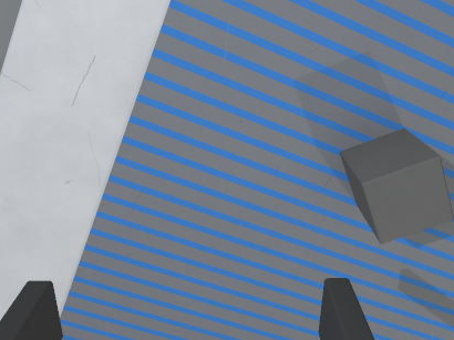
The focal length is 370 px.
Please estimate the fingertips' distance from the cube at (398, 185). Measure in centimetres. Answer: 16.1
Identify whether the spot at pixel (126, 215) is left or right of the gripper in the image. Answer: left
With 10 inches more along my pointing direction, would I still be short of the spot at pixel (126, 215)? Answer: Nope.
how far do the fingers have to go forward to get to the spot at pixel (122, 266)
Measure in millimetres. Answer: 162
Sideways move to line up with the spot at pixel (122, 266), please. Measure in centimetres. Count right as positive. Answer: -7.2
